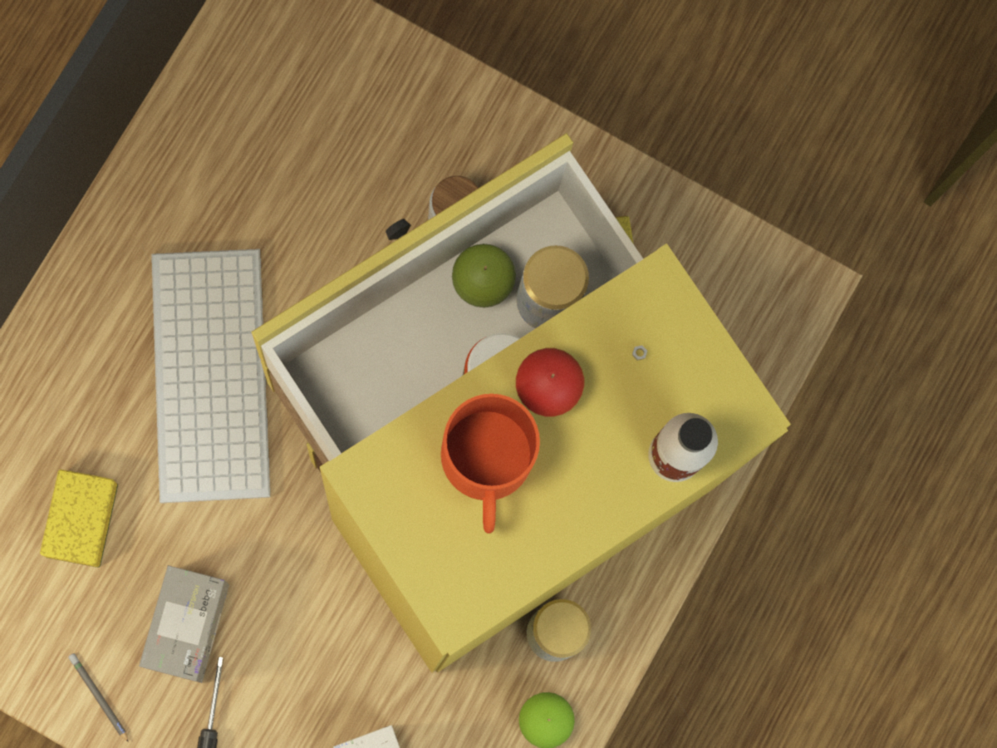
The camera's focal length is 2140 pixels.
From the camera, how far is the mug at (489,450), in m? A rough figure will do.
2.1 m.
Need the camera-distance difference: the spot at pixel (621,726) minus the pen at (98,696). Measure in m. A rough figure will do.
0.9 m.
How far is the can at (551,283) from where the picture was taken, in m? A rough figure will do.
2.1 m.
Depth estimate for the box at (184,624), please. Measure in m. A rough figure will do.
2.4 m.
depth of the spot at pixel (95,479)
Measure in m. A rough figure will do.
2.5 m.
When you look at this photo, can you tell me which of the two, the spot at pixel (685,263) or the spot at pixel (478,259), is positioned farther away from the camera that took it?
The spot at pixel (685,263).
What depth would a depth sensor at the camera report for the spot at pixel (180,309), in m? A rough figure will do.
2.6 m.
